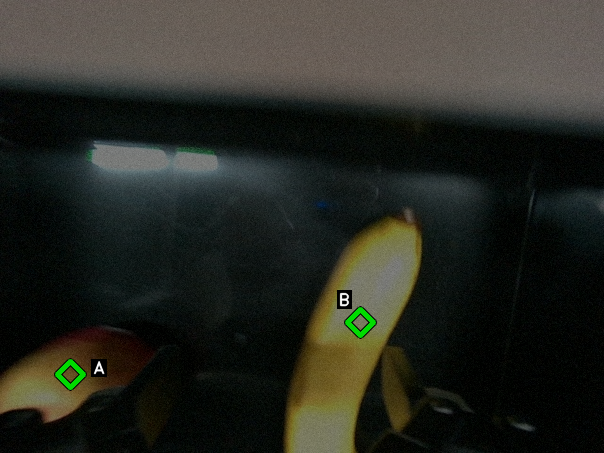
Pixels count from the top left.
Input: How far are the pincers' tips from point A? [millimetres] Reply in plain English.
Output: roughly 93mm
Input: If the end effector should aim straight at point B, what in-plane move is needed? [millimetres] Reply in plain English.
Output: Needs 35mm to the right and 22mm up to point at point B.
